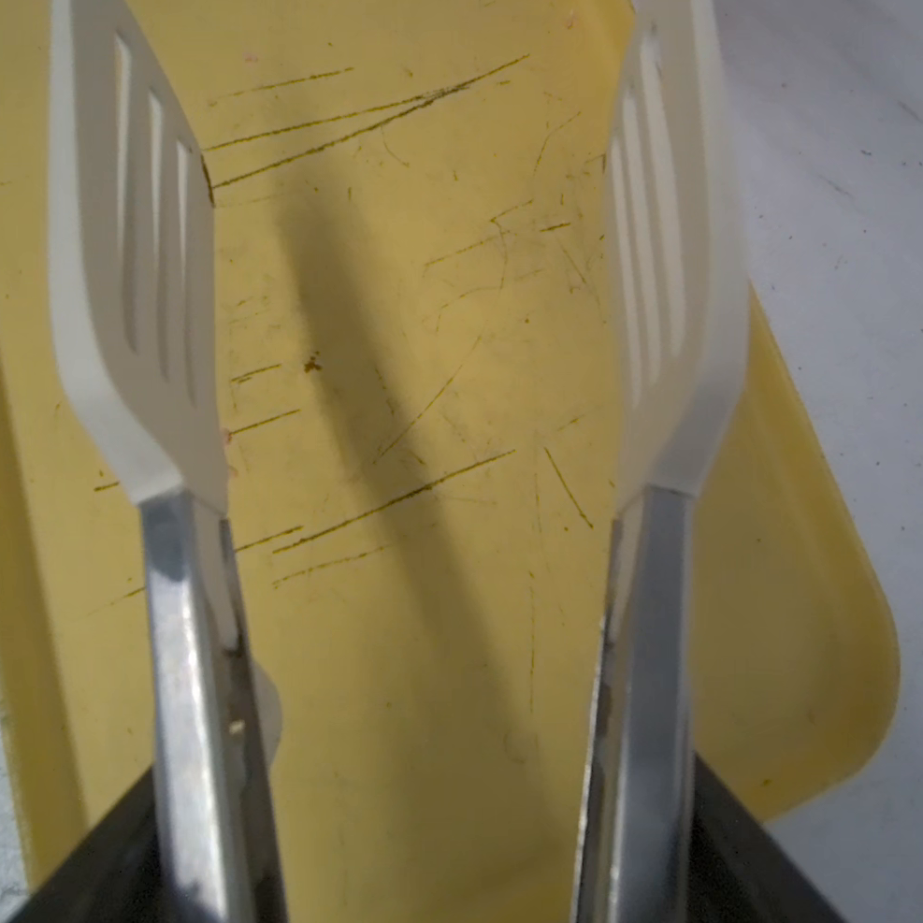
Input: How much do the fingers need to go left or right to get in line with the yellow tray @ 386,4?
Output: 1.6 cm left.
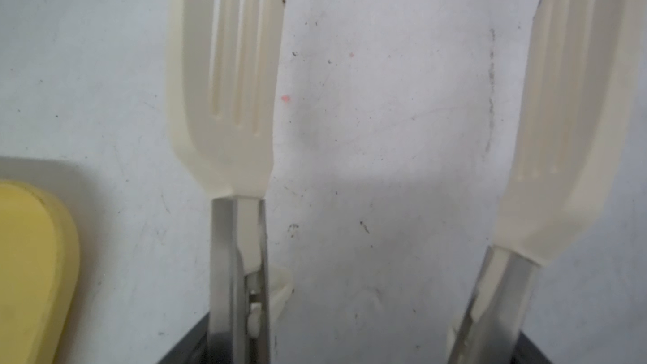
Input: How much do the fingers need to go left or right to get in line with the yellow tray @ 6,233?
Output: 14.0 cm left.
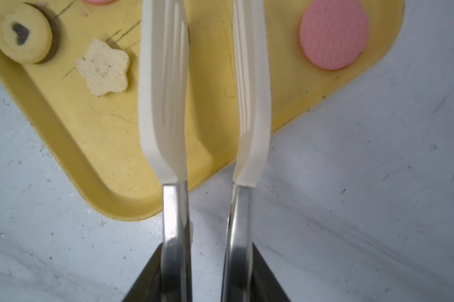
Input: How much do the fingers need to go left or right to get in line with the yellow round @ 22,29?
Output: 10.6 cm left.
